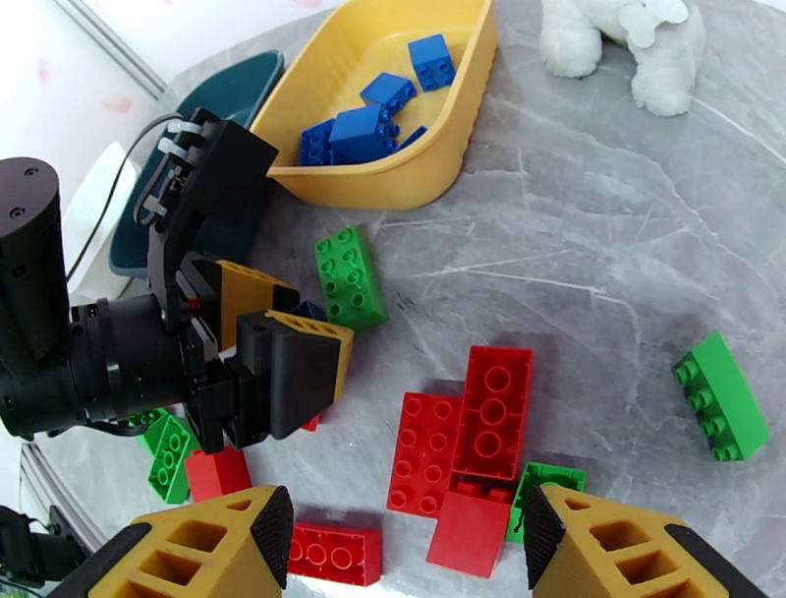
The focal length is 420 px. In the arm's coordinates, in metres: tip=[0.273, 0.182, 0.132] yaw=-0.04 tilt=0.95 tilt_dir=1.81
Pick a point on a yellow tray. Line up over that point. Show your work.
Yellow tray: at (364, 38)
Going straight down, the gripper lands at: (485, 489)
Error right in the picture ≈ -0.079 m
Error up in the picture ≈ 0.395 m
Picture right, in the arm's axes = (cos(yaw), sin(yaw)) = (cos(-0.04), sin(-0.04)) = (0.999, -0.040)
Picture up, in the arm's axes = (-sin(yaw), cos(yaw)) = (0.040, 0.999)
Move = error right × picture right + error up × picture up = -0.079 × (0.999, -0.040) + 0.395 × (0.040, 0.999) = (-0.063, 0.398) m
Target = tip + move = (0.273, 0.182) + (-0.063, 0.398) = (0.210, 0.580) m
Distance to move = √((-0.063)² + 0.398²) = 0.403 m
Lined up to begin with (within 0.02 m)? 0.403 ≥ 0.02, so no
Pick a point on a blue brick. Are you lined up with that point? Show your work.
Blue brick: at (432, 63)
Going straight down, the gripper lands at: (485, 489)
Error right in the picture ≈ -0.009 m
Error up in the picture ≈ 0.295 m
Picture right, in the arm's axes = (cos(yaw), sin(yaw)) = (cos(-0.04), sin(-0.04)) = (0.999, -0.040)
Picture up, in the arm's axes = (-sin(yaw), cos(yaw)) = (0.040, 0.999)
Move = error right × picture right + error up × picture up = -0.009 × (0.999, -0.040) + 0.295 × (0.040, 0.999) = (0.003, 0.295) m
Target = tip + move = (0.273, 0.182) + (0.003, 0.295) = (0.276, 0.477) m
Distance to move = √(0.003² + 0.295²) = 0.295 m
Lined up (within 0.02 m)? 0.295 ≥ 0.02, so no
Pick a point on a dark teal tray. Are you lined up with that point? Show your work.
Dark teal tray: at (236, 91)
Going straight down, the gripper lands at: (485, 489)
Error right in the picture ≈ -0.228 m
Error up in the picture ≈ 0.376 m
Picture right, in the arm's axes = (cos(yaw), sin(yaw)) = (cos(-0.04), sin(-0.04)) = (0.999, -0.040)
Picture up, in the arm's axes = (-sin(yaw), cos(yaw)) = (0.040, 0.999)
Move = error right × picture right + error up × picture up = -0.228 × (0.999, -0.040) + 0.376 × (0.040, 0.999) = (-0.213, 0.385) m
Target = tip + move = (0.273, 0.182) + (-0.213, 0.385) = (0.060, 0.567) m
Distance to move = √((-0.213)² + 0.385²) = 0.440 m
Lined up (within 0.02 m)? 0.440 ≥ 0.02, so no
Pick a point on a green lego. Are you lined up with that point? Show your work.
Green lego: at (348, 274)
Going straight down, the gripper lands at: (485, 489)
Error right in the picture ≈ -0.076 m
Error up in the picture ≈ 0.125 m
Picture right, in the arm's axes = (cos(yaw), sin(yaw)) = (cos(-0.04), sin(-0.04)) = (0.999, -0.040)
Picture up, in the arm's axes = (-sin(yaw), cos(yaw)) = (0.040, 0.999)
Move = error right × picture right + error up × picture up = -0.076 × (0.999, -0.040) + 0.125 × (0.040, 0.999) = (-0.071, 0.128) m
Target = tip + move = (0.273, 0.182) + (-0.071, 0.128) = (0.202, 0.310) m
Distance to move = √((-0.071)² + 0.128²) = 0.146 m
Lined up (within 0.02 m)? 0.146 ≥ 0.02, so no
